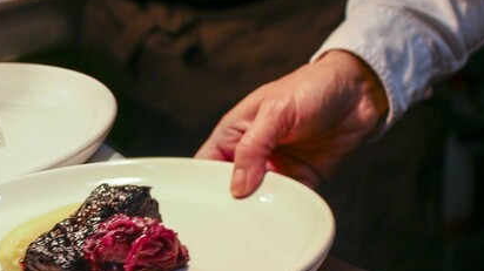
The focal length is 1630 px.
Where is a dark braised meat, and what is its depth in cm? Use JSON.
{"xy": [74, 232], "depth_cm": 91.0}
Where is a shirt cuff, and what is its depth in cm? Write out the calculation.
Position in the image: (388, 54)
Endpoints: (353, 11), (423, 99)
Span in the image = sqrt((423 - 353)^2 + (99 - 11)^2) = 112 px
True span: about 7.8 cm
Distance = focal length * true span / span in the image = 1630 * 7.8 / 112 = 113.5 cm
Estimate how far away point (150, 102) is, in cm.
151.2
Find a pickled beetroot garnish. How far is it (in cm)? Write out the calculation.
Position in the image: (133, 251)
Endpoints: (82, 250), (188, 251)
Span in the image = sqrt((188 - 82)^2 + (251 - 250)^2) = 106 px
True span: about 5.8 cm
Distance = focal length * true span / span in the image = 1630 * 5.8 / 106 = 89.2 cm
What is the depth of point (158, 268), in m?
0.89
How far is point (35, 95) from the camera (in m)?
1.20
